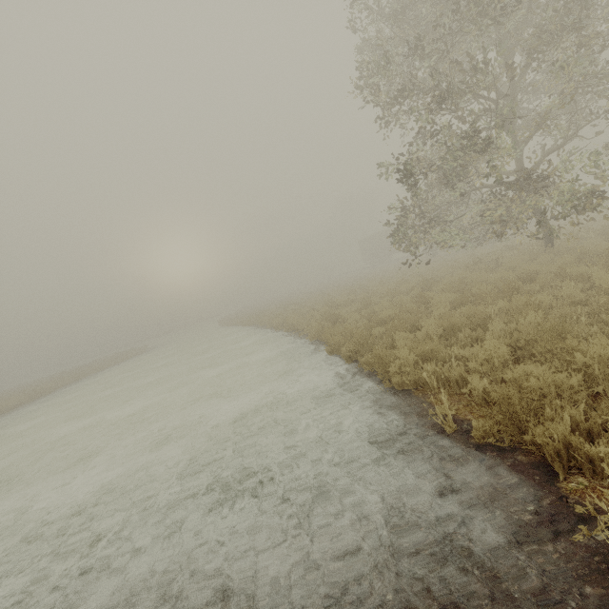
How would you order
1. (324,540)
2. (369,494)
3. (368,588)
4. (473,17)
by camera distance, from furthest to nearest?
(473,17) → (369,494) → (324,540) → (368,588)

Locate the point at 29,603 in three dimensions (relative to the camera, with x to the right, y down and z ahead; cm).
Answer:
(-312, 339, 345)

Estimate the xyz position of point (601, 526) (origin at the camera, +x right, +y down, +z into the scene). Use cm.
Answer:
(215, 160, 220)

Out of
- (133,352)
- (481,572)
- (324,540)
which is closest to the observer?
(481,572)

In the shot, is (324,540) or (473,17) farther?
(473,17)

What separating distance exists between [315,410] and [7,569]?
16.3 feet

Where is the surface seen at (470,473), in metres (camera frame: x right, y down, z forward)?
(1.73, 1.76, 3.18)

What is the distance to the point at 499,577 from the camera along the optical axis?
2.18 meters

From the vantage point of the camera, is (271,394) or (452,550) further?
(271,394)

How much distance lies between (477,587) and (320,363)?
21.8 feet

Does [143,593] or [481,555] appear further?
[143,593]

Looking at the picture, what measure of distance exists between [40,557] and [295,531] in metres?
3.90

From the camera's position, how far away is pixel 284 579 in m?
2.73

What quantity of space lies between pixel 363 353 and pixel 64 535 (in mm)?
6327

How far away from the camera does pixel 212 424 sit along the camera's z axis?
7.18 metres

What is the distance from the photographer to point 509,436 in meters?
3.42

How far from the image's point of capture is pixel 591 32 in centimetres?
728

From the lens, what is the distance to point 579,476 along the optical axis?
105 inches

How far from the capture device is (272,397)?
7746 millimetres

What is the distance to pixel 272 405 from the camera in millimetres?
7148

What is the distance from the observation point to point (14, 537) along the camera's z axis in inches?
197
